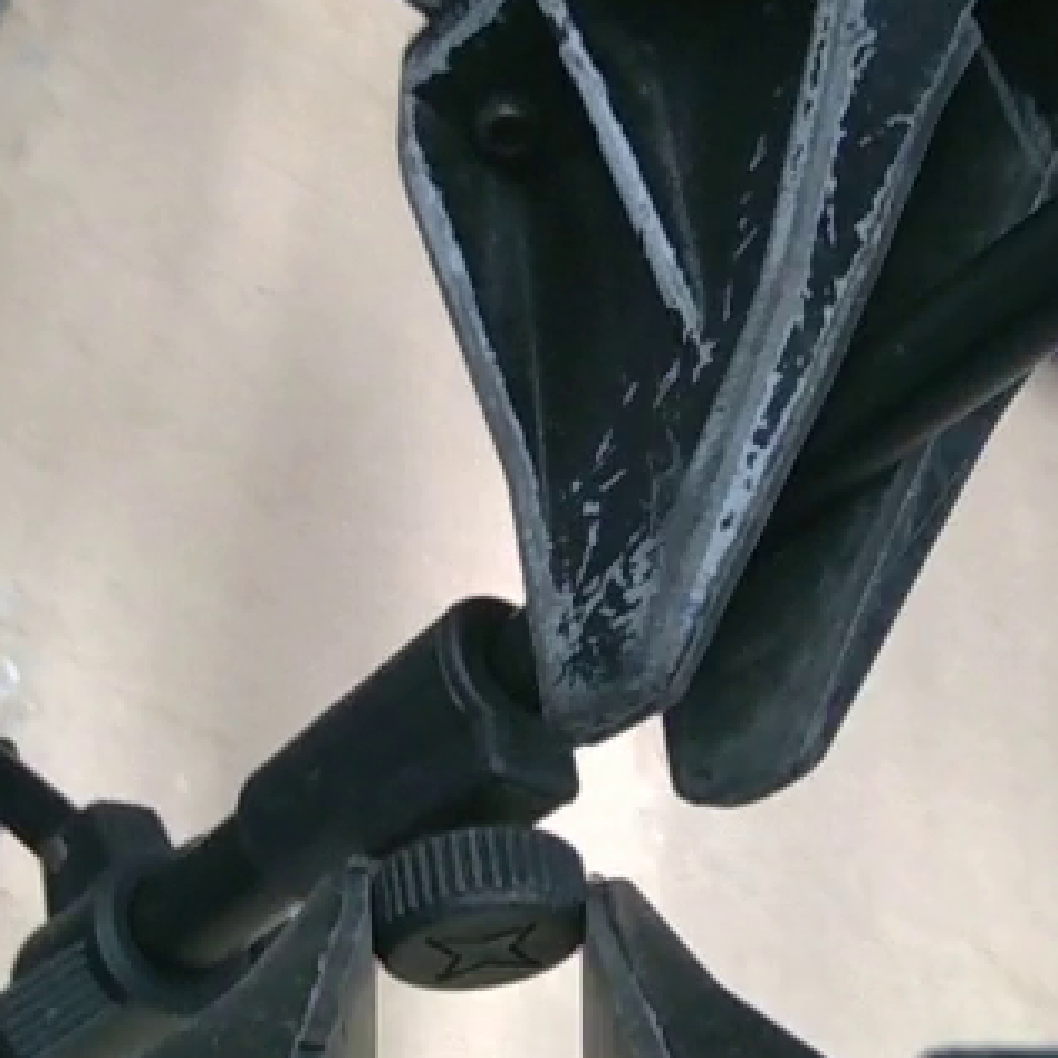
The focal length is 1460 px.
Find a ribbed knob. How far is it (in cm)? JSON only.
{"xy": [473, 888], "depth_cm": 13.2}
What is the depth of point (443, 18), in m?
0.160
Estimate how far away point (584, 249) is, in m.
0.149
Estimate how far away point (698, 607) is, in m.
0.122
